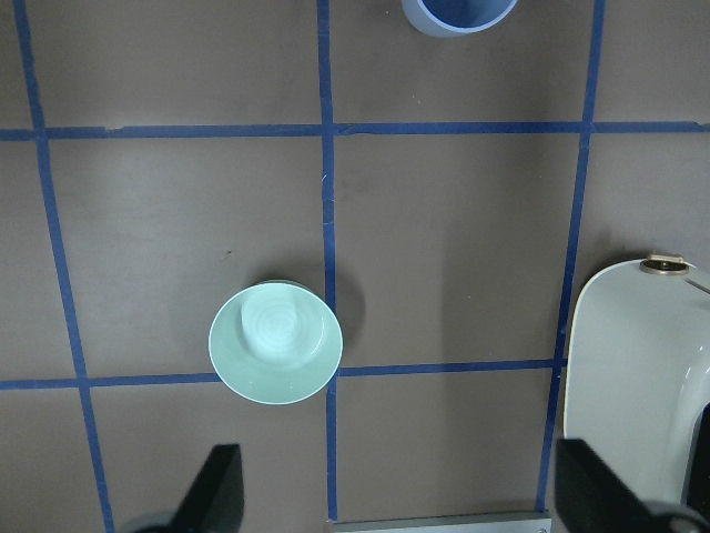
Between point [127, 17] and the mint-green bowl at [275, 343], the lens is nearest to point [127, 17].
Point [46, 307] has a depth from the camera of 48.8cm.
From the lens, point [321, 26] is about 43.3cm away.
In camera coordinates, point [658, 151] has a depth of 48.6cm.
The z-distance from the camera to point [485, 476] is 58.2cm.
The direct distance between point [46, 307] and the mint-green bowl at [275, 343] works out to 21.9cm.
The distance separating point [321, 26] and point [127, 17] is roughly 15.9cm.
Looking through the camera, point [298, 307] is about 50.3cm away.
